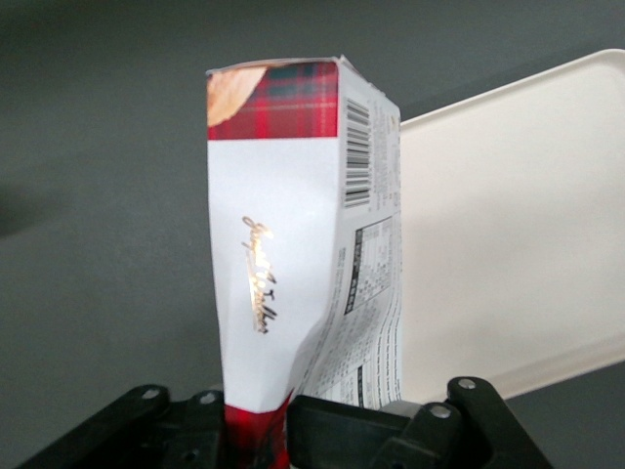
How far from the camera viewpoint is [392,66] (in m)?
0.38

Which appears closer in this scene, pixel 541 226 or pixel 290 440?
pixel 290 440

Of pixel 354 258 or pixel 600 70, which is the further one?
pixel 600 70

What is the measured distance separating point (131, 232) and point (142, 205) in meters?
0.03

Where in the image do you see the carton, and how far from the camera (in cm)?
(293, 245), 9.9 cm

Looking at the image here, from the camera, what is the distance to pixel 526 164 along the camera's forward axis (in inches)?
14.43

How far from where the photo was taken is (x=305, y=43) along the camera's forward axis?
0.39 metres

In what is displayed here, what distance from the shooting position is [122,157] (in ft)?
1.25

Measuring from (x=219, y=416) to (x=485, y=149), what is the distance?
0.35m

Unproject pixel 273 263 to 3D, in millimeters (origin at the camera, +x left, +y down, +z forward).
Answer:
(11, 6, 100)

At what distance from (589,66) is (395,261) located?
1.228ft

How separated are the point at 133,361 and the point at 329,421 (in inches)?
12.72

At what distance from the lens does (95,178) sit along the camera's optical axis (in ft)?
1.25

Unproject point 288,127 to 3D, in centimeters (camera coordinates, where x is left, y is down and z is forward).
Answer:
(0.7, -2.8, 9.4)

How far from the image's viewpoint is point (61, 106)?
0.39 m

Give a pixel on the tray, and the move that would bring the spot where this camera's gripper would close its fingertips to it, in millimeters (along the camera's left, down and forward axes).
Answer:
(508, 245), offset (-197, -47, 197)

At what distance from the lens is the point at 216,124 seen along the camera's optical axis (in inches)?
3.81

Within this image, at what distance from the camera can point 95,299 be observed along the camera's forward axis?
1.214 ft
